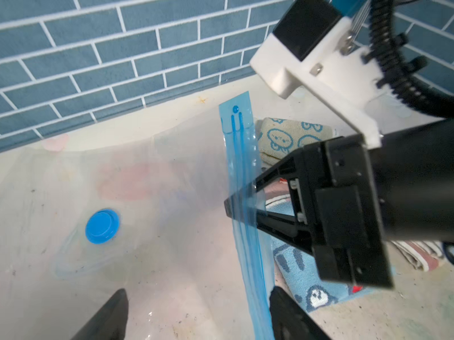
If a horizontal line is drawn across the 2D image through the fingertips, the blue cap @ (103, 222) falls above it.
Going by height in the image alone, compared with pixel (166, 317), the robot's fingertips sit higher.
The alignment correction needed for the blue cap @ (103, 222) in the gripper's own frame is 14 centimeters to the left and 9 centimeters down.
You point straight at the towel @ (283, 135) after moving 15 centimeters to the right and 0 centimeters up.
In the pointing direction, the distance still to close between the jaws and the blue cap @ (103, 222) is 16 centimeters.
